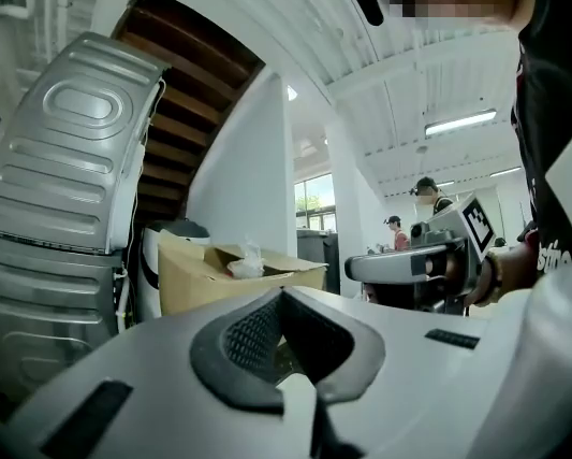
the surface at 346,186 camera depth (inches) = 63.5
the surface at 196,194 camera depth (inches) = 74.3
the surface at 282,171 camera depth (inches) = 39.5
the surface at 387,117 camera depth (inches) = 73.1
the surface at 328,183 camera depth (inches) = 190.7
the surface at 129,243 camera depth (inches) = 24.5
